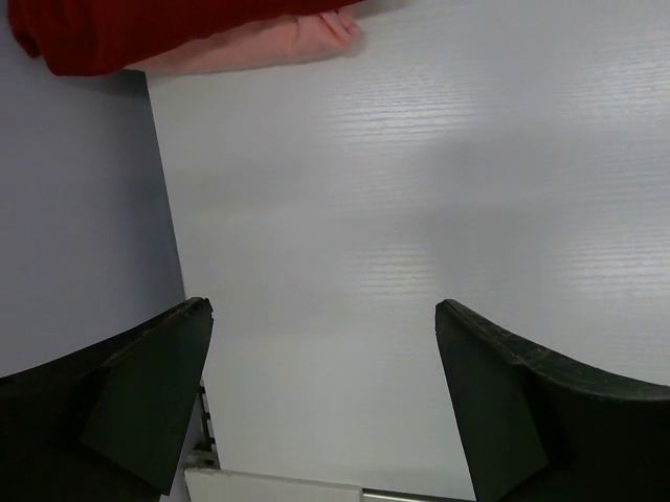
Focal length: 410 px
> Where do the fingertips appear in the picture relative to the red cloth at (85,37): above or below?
Below
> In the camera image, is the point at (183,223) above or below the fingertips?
Above
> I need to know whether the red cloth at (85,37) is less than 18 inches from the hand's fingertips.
Yes
